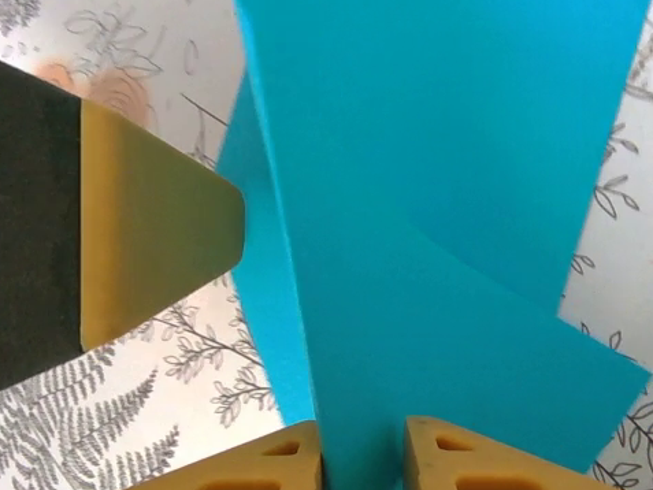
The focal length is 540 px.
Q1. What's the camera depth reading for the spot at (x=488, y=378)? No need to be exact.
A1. 10 centimeters

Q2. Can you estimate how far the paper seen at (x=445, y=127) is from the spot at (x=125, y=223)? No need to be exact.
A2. 6 centimeters

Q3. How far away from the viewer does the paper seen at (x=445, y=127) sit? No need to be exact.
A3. 11 centimeters

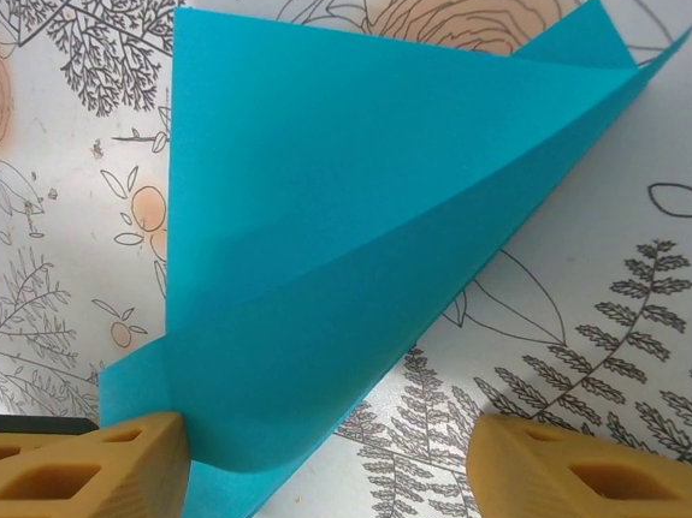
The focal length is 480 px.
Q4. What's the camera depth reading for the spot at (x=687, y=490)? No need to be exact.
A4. 6 centimeters

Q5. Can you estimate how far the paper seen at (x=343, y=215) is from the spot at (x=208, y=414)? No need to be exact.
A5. 5 centimeters

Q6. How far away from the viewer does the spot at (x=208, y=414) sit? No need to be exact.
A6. 9 centimeters

